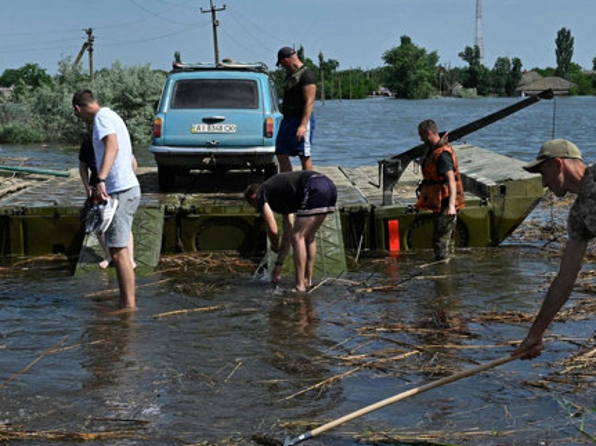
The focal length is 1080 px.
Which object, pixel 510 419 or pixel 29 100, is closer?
pixel 510 419

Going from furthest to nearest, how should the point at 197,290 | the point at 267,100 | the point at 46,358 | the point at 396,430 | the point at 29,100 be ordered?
1. the point at 29,100
2. the point at 267,100
3. the point at 197,290
4. the point at 46,358
5. the point at 396,430

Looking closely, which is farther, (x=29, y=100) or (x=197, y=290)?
(x=29, y=100)

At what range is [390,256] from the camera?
45.7 feet

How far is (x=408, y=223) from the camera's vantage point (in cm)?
1401

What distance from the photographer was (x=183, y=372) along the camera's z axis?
26.7 feet

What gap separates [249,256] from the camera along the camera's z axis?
13687 mm

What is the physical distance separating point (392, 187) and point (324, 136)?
4352cm

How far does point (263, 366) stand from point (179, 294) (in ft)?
10.5

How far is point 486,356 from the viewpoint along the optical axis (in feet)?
28.6

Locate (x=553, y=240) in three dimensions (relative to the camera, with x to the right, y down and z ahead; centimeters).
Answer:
(362, 25, 1567)

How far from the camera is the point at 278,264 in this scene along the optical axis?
1168 cm

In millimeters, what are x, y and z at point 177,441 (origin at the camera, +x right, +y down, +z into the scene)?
(-717, 1297, 6448)

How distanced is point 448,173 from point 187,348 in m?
5.16

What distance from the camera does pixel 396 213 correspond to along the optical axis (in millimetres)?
13922

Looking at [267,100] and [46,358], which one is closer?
[46,358]

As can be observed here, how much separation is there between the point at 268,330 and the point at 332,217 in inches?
133

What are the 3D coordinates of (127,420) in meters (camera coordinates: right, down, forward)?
(-1.08, 1.26, 6.87)

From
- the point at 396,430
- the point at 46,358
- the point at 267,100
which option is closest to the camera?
the point at 396,430

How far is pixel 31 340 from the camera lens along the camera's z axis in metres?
9.28

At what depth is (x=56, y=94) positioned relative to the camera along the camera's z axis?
48.9 m

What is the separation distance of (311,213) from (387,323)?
1.61 meters

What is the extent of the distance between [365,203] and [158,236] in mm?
2912
